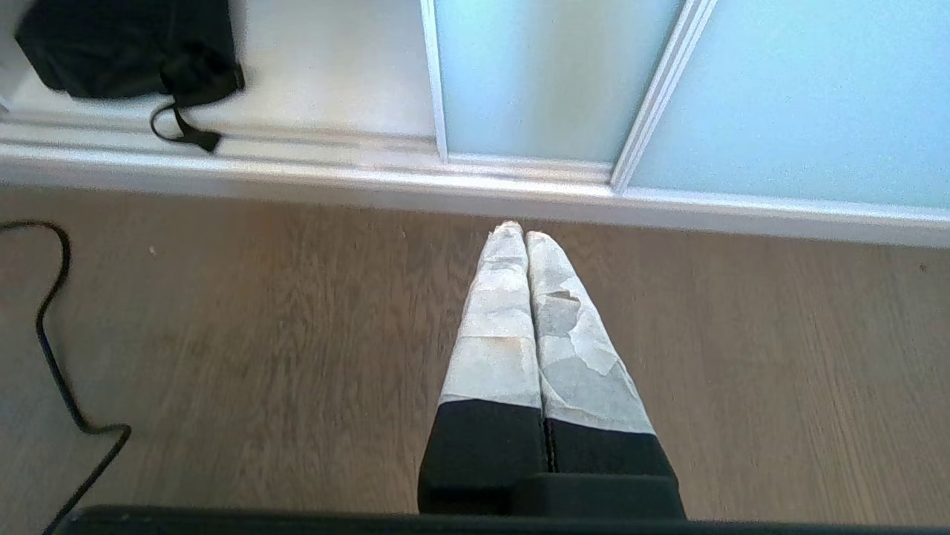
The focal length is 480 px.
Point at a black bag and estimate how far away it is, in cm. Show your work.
Pixel: (110, 49)
Edge pixels: (38, 76), (242, 76)
Size in the image = 242 - 38 = 204 px
True size ≈ 32.8 cm
Distance from the camera = focal length * true size / size in the image = 480 * 32.8 / 204 = 77.2 cm
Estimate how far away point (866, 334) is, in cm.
77.5
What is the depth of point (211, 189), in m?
0.826
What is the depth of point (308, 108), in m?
0.822
